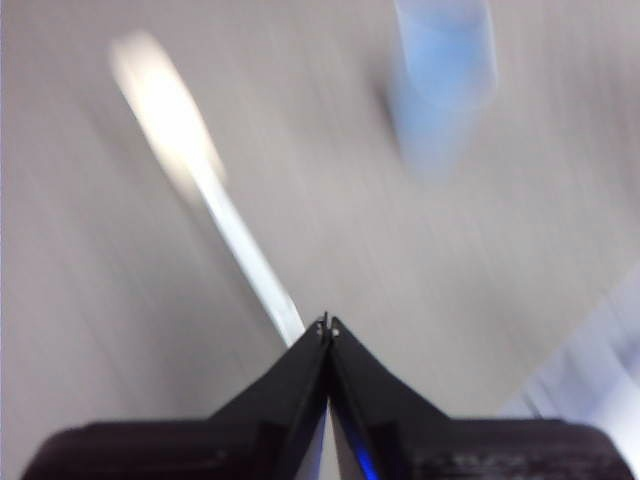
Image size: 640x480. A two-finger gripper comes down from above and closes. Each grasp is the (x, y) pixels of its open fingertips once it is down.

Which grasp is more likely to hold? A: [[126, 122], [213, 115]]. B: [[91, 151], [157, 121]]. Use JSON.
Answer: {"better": "A", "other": "finger_hits_object"}

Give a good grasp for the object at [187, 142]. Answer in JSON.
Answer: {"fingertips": [[136, 142], [205, 112]]}

